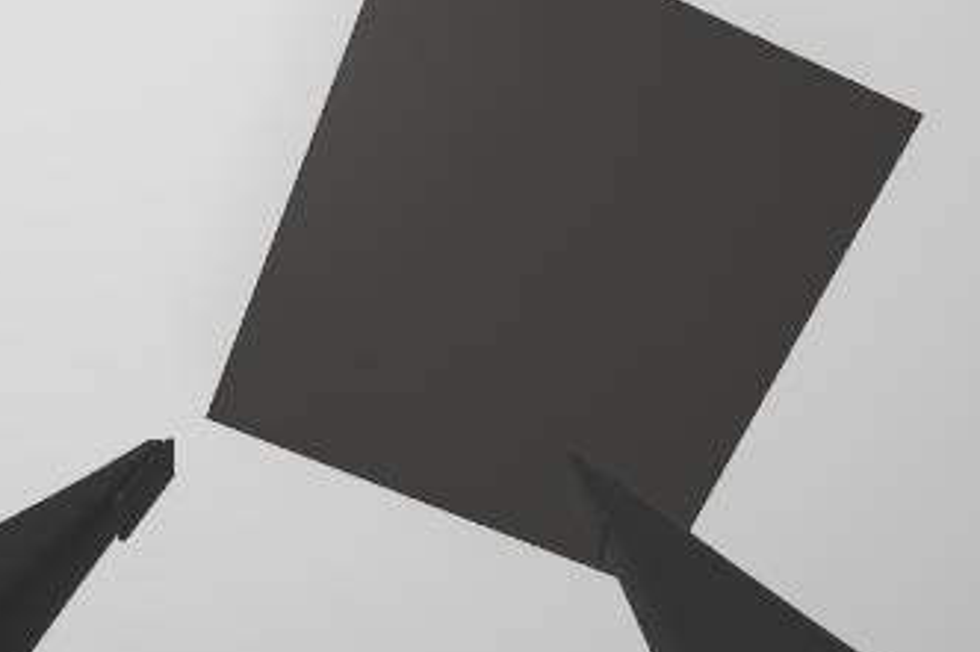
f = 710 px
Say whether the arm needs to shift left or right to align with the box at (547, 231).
Right.
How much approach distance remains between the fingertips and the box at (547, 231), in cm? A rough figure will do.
Approx. 10 cm.
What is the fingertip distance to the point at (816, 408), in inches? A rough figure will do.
Looks like 9 in.
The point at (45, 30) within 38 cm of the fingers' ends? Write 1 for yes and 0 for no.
1
